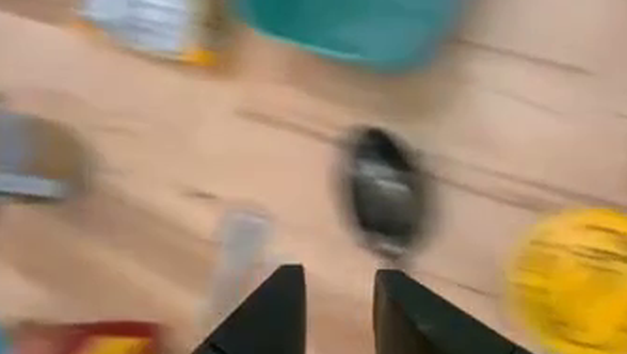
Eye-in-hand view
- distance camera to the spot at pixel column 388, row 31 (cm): 33.4
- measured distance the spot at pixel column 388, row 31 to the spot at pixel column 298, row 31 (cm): 5.1
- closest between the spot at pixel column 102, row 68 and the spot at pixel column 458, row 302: spot at pixel column 458, row 302
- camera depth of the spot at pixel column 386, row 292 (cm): 9.5
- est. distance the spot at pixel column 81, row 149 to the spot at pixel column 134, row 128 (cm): 4.1
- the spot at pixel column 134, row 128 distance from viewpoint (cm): 39.7
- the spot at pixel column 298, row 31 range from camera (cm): 34.7
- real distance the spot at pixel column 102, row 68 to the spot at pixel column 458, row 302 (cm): 27.8
